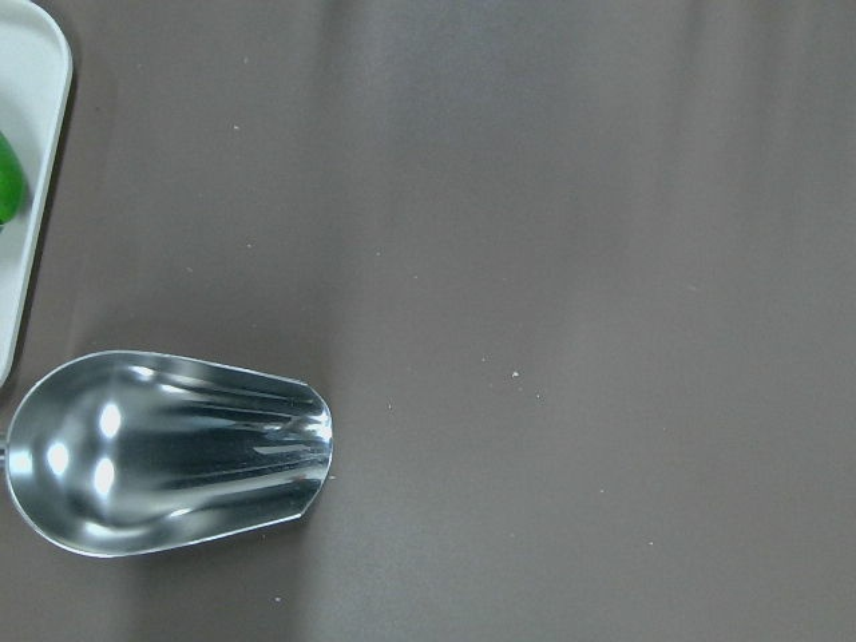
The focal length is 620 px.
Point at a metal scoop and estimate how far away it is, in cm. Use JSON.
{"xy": [141, 451], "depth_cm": 31.4}
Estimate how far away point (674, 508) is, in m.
0.346
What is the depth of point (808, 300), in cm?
35.0
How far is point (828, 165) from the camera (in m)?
0.351
